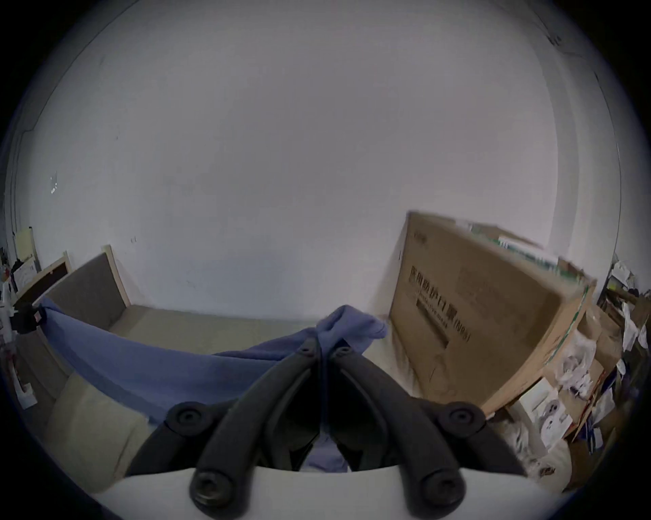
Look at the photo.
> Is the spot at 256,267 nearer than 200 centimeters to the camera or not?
yep
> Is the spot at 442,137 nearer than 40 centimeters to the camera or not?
nope
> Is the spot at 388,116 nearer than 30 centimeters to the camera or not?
nope
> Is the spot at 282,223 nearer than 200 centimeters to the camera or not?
yep
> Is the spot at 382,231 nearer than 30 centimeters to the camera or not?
nope
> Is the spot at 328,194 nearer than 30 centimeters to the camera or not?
nope
